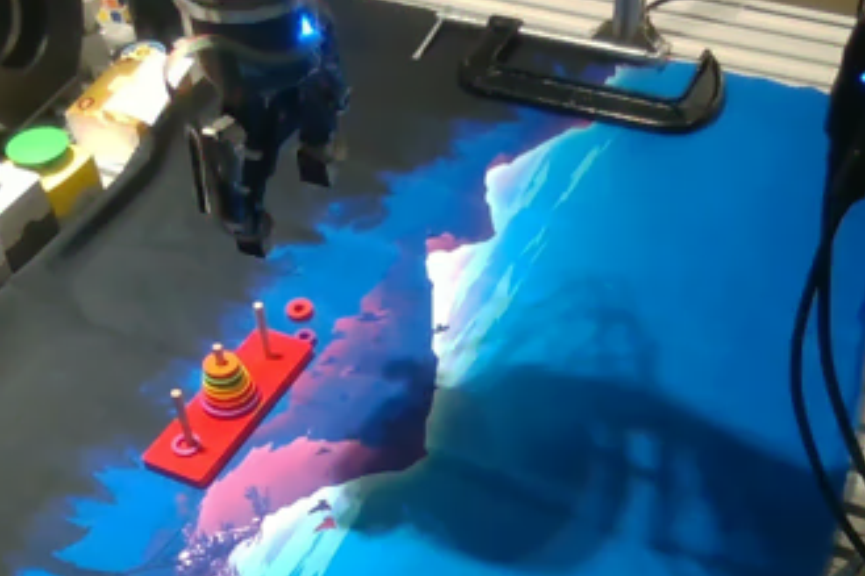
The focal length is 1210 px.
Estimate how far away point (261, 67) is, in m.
0.722
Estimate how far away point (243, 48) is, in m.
0.713
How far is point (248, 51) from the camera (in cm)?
71.4
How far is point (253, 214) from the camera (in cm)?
78.9
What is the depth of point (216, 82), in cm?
73.8
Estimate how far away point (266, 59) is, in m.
0.719
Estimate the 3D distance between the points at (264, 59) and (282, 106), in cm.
6.0
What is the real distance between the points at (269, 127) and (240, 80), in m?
0.042
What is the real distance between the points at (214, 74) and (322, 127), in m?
0.109
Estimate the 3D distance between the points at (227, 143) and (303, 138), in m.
0.124
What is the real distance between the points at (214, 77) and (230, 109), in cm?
2.1
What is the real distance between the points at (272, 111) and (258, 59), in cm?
4.8
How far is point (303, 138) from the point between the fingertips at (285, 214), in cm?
5.5
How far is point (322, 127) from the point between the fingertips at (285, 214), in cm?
6.5
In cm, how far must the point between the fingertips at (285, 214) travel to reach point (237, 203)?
8.3
